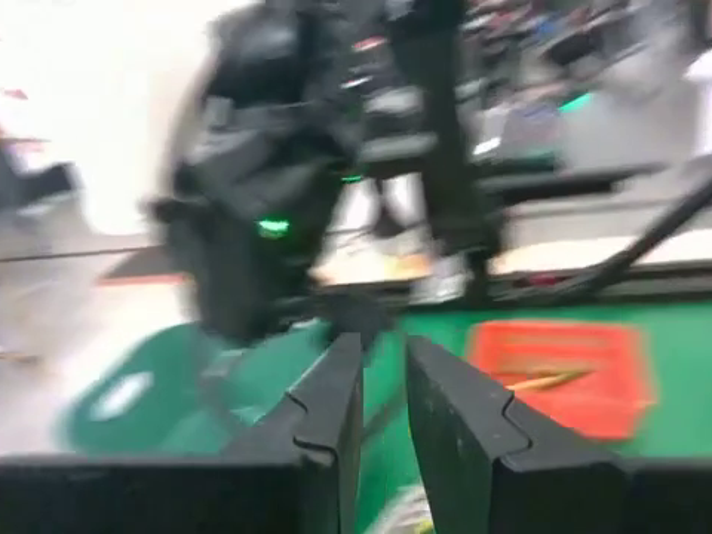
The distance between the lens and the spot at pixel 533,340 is 53.5cm.
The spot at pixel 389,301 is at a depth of 70.5cm.
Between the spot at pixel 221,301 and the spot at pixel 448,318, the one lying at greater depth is the spot at pixel 448,318.
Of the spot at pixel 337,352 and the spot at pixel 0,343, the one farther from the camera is the spot at pixel 0,343.
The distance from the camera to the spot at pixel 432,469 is 8.4cm.
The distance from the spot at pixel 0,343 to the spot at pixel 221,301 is 322.9cm.
